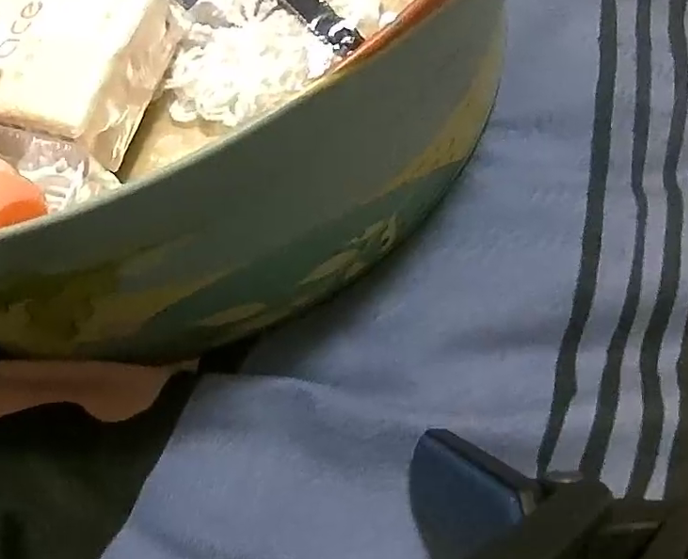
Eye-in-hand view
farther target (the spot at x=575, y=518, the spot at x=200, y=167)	the spot at x=200, y=167
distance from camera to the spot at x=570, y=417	0.168 m
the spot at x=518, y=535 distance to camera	0.078 m
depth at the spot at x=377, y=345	0.181 m
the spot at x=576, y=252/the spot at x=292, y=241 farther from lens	the spot at x=576, y=252
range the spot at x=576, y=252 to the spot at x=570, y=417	0.045 m
